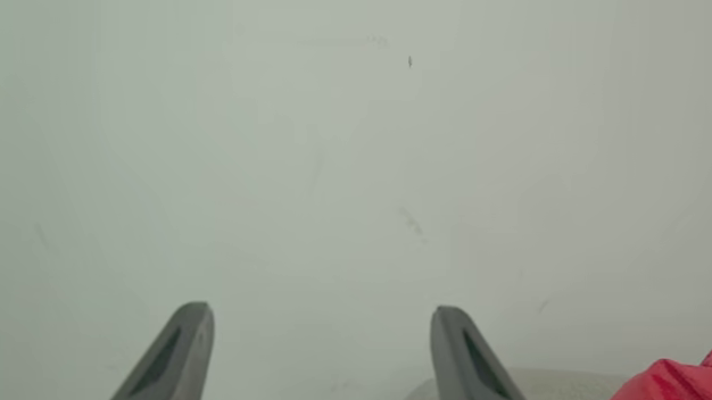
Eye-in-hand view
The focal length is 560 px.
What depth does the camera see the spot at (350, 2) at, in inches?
About 21.1 in from the camera.
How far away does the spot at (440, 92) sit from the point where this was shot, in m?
About 0.555 m from the camera.
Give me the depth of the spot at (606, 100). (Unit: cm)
About 55.1 cm from the camera.
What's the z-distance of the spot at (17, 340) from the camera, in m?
I'd estimate 0.650 m.
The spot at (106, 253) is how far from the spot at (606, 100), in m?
My estimate is 0.550 m.
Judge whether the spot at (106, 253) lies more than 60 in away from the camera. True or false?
false
